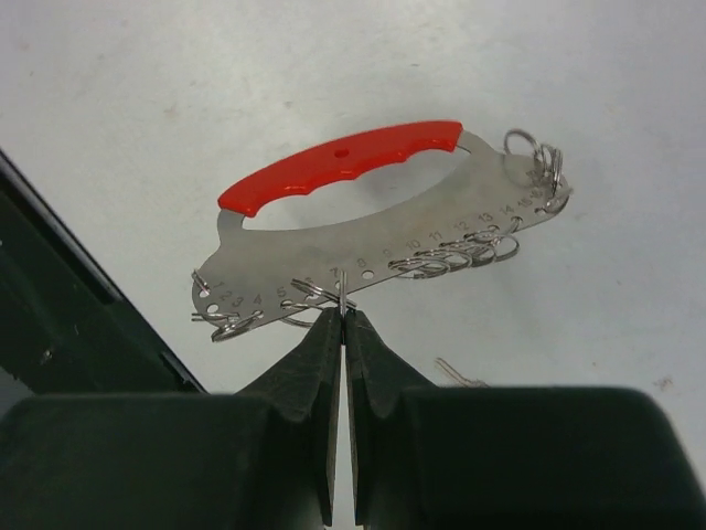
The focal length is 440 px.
Could you estimate how far the point at 89,22 is from the camera?
10.2 inches.
Check whether the distance from the camera to the point at 620,175 exceeds 20 inches.
No.
Please determine how far apart the point at 117,384 and the point at 89,22 are.
11.0 inches.
Tell me by how much the point at 117,384 is farther from the camera than the point at 546,273.
3.6 inches.
How far does the camera sit from the point at 569,105?
9.6 inches.
How far is the point at 119,170 from me, looking through this camera?
11.6 inches.
